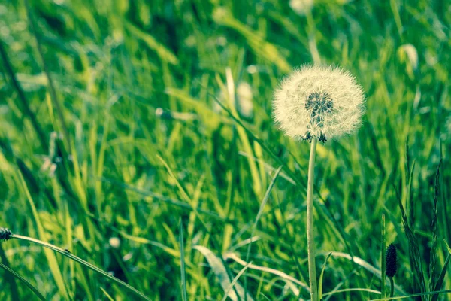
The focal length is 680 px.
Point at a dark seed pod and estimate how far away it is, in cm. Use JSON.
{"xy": [391, 260], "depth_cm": 32.9}
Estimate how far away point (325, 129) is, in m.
0.327
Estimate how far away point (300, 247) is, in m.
0.452
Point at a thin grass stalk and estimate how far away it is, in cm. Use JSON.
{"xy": [382, 259], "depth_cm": 33.6}
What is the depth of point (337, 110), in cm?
33.6
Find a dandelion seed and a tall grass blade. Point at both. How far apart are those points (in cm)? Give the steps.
Dandelion seed: pixel (318, 103), depth ≈ 33.6 cm
Tall grass blade: pixel (434, 232), depth ≈ 33.8 cm
Difference in the image plane ≈ 8.6 cm
Depth difference = 33.8 - 33.6 = 0.2 cm
Distance = √(difference in the image plane² + depth difference²) = √(8.6² + 0.2²) = 8.6 cm
